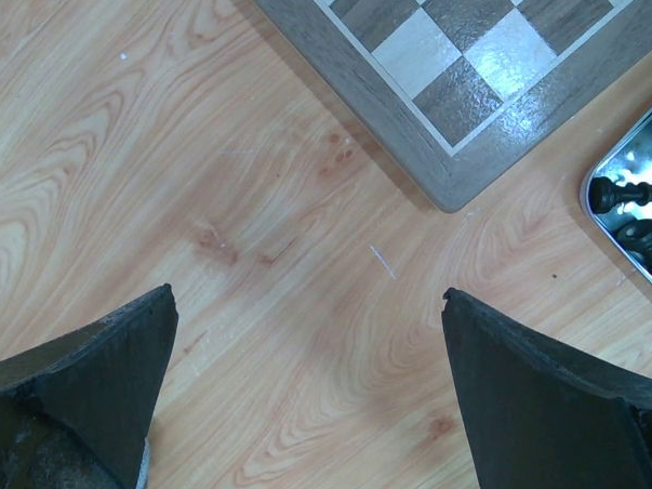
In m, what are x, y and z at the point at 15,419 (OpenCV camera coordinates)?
(-0.045, 0.026, 0.067)

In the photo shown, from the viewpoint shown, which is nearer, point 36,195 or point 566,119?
point 566,119

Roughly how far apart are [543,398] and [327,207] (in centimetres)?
18.5

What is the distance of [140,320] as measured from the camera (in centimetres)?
11.5

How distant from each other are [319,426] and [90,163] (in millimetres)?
207

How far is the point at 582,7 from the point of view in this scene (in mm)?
211

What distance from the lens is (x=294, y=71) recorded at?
251mm

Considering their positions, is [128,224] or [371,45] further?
[128,224]

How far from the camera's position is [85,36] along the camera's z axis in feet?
0.84

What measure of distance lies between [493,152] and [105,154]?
21.2 centimetres

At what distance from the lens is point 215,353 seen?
280 millimetres

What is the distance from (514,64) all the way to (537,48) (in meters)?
0.01

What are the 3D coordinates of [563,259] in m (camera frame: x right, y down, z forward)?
(0.128, 0.008, 0.254)

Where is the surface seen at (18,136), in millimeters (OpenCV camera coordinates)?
(-182, -64, 270)

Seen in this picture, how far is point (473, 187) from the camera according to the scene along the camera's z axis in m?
0.23

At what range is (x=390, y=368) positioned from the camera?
0.894 feet

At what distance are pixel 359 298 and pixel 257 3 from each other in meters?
0.16

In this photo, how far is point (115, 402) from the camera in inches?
3.98

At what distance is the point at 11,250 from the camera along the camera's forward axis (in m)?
0.28

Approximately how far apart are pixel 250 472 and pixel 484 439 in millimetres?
219
